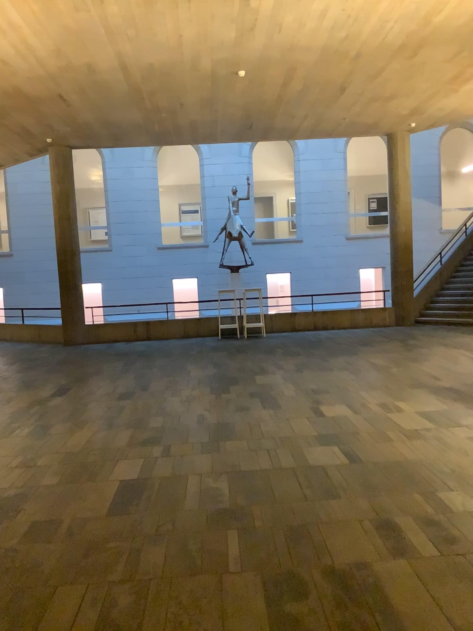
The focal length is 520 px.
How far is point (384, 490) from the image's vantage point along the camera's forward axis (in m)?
3.57

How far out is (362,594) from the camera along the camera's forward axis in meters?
2.46

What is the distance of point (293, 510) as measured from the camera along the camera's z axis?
333 cm

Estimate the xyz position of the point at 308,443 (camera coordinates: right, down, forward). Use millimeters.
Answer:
(633, 1179, 4570)

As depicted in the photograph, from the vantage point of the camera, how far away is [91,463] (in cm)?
431

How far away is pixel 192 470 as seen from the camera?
4070 mm

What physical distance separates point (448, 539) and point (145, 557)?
168cm

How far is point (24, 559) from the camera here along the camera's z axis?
2.88 meters

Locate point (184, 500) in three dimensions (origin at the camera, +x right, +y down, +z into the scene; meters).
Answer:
(-0.34, 1.30, 3.55)

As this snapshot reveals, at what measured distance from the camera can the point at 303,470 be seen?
3.97 meters

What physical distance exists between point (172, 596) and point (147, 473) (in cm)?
158

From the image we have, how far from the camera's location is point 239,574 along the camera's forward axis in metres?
2.67

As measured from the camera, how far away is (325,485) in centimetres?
369

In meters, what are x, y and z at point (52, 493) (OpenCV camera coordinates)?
(-1.32, 1.33, 3.77)
